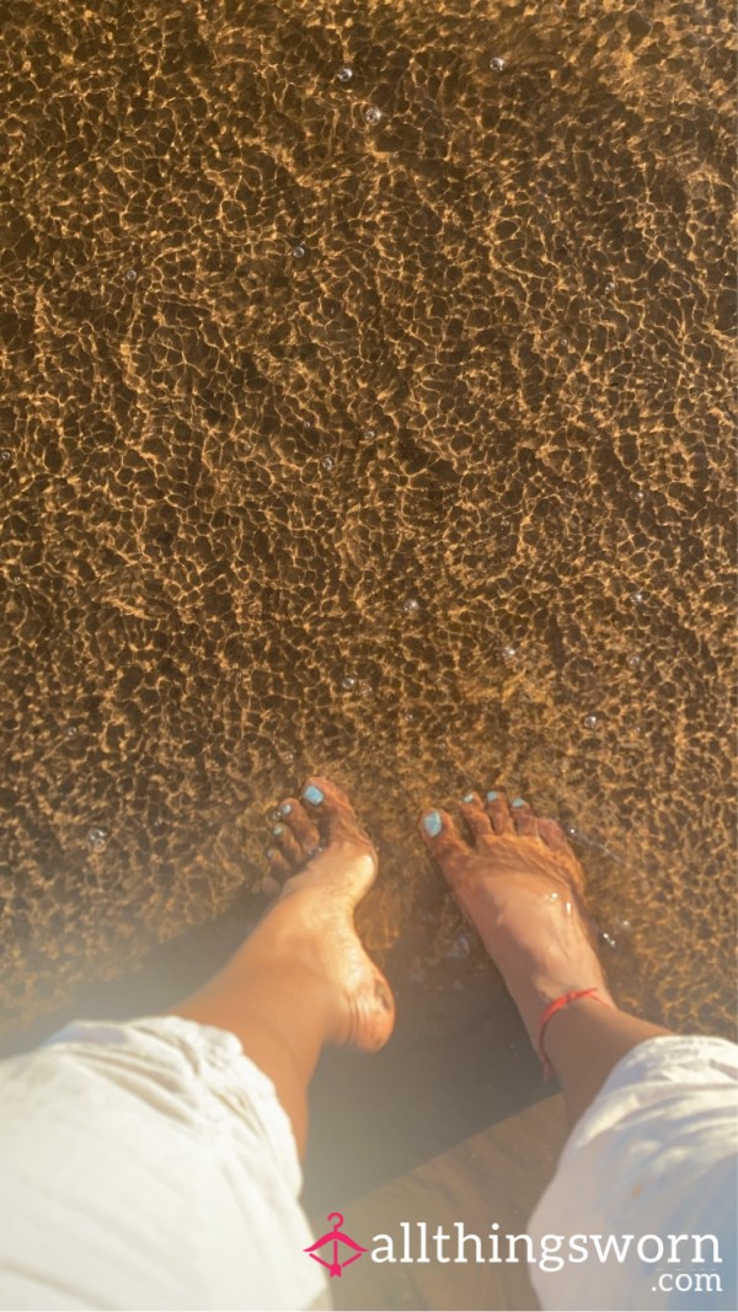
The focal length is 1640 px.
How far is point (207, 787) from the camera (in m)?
1.092
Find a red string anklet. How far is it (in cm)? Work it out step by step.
Position in the image: (551, 1012)
Edge pixels: (539, 1056), (582, 987)
Size in pixels = sqrt((582 - 539)^2 + (1056 - 987)^2) = 81 px
True size ≈ 5.3 cm
Depth = focal length * true size / size in pixels = 1640 * 5.3 / 81 = 107.3 cm
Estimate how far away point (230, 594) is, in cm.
108.7
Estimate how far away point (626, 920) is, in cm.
111.7
